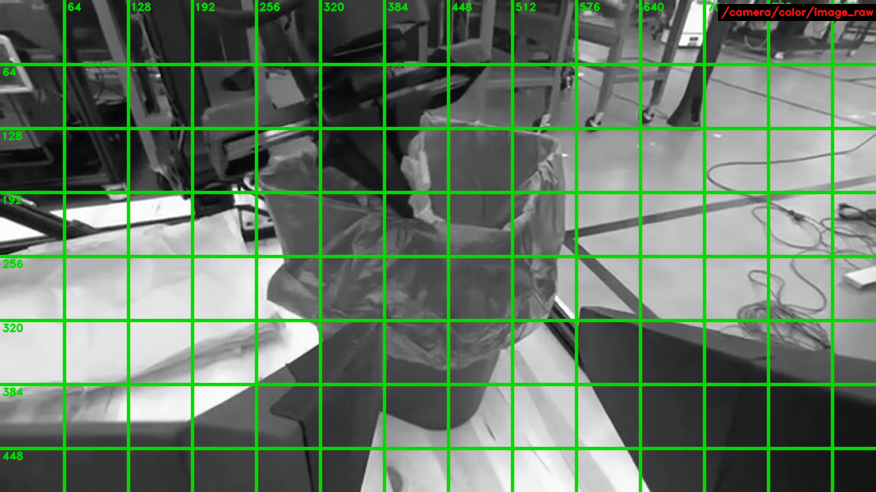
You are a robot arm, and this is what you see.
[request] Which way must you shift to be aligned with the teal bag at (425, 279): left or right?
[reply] Left
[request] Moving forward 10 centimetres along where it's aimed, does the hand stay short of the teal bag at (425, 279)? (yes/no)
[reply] Yes
